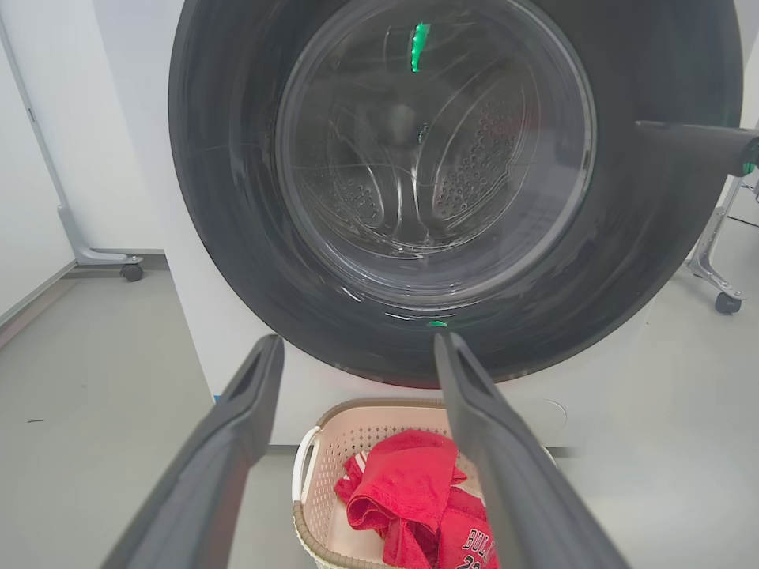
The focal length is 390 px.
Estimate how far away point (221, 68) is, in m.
0.33
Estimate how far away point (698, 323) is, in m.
0.92
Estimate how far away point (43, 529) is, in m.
0.52
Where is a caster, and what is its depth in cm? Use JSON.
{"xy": [727, 305], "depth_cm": 94.3}
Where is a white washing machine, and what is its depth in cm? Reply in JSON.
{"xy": [411, 186], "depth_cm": 44.3}
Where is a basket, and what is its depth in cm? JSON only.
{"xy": [358, 423], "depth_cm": 53.9}
